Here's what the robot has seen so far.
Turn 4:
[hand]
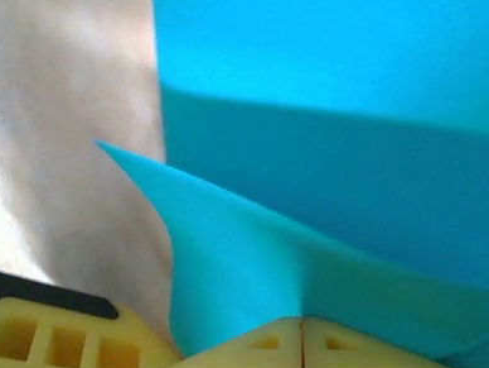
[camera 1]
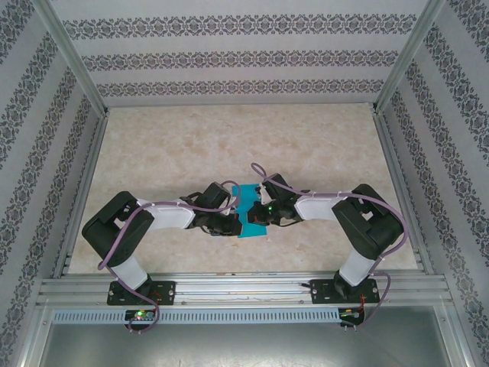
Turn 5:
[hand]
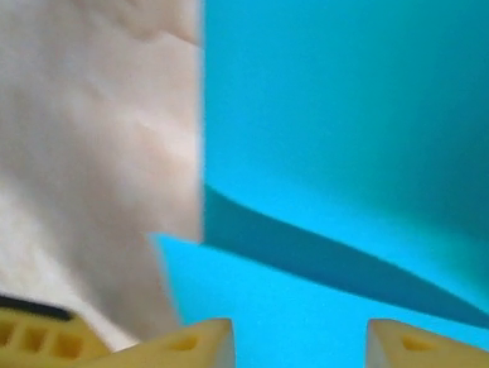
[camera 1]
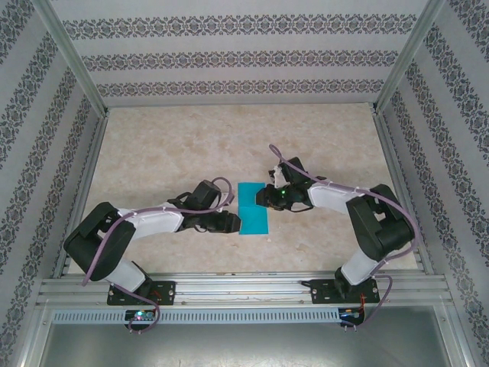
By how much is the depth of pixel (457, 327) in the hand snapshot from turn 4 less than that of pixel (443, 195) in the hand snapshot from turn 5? 0.032 m
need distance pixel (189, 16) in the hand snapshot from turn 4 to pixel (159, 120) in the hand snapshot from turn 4 0.026 m
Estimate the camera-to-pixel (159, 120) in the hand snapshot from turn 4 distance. 0.111 m
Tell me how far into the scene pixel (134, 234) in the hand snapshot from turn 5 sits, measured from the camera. 0.204 m
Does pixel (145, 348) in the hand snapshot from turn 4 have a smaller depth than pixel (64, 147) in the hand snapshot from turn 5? yep
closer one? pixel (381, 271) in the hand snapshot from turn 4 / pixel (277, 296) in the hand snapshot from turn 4 pixel (381, 271) in the hand snapshot from turn 4
